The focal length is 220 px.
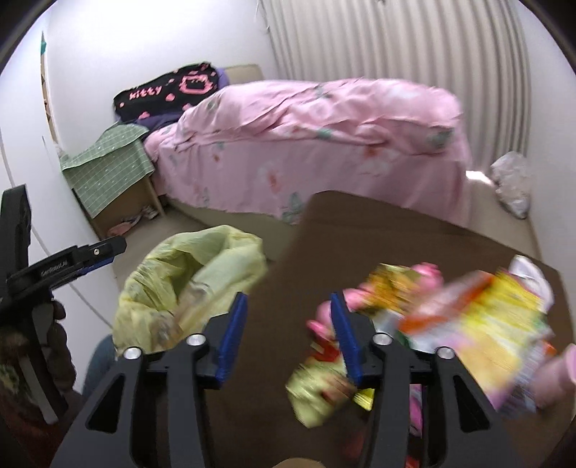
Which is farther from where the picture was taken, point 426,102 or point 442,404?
point 426,102

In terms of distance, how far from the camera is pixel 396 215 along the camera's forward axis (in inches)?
12.78

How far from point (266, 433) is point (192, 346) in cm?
12.7

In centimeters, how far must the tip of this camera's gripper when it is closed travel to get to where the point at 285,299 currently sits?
10.3

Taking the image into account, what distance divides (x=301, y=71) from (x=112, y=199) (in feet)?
7.548

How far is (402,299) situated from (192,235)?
322 millimetres

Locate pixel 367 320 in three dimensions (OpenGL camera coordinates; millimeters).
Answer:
(34, -34, -89)

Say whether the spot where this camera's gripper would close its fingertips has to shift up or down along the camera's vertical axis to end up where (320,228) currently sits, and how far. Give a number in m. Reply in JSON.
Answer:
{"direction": "up", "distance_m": 0.057}

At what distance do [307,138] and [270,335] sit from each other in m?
0.434

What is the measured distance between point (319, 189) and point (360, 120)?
203mm

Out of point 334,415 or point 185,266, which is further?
point 185,266

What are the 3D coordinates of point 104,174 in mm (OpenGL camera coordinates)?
(-1245, 461, -1069)

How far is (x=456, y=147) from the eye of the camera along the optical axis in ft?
1.091

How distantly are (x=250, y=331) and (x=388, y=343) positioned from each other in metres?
0.159

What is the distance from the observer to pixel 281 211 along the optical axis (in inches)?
26.97

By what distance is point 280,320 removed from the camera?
0.209 metres

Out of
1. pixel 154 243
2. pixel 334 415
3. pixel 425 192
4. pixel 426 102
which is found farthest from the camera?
pixel 154 243

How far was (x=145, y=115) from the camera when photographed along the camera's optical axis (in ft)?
4.259

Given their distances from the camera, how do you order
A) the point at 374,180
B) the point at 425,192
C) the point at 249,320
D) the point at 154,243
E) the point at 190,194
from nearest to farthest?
the point at 249,320 < the point at 425,192 < the point at 374,180 < the point at 190,194 < the point at 154,243

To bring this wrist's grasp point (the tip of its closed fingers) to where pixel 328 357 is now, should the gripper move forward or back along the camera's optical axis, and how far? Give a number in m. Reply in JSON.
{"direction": "forward", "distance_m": 0.029}

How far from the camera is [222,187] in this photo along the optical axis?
857 millimetres

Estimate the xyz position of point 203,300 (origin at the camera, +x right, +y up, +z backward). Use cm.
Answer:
(-9.3, -6.5, -22.9)

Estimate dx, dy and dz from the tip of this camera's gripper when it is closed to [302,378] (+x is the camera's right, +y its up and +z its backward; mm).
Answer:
(10, -72, -25)

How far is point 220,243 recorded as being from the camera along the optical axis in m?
0.340

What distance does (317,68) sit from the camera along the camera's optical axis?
186.9cm

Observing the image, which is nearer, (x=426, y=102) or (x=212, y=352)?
(x=212, y=352)

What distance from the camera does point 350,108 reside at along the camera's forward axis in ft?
1.269
